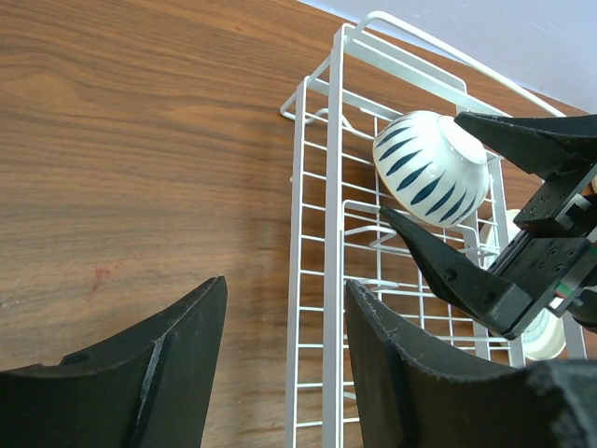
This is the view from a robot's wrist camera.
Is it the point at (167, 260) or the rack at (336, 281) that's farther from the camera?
The point at (167, 260).
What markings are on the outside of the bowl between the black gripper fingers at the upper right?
Dark blue leaf-shaped strokes
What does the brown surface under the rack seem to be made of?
Wood
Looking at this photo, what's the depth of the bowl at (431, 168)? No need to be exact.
0.28 m.
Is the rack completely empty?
No
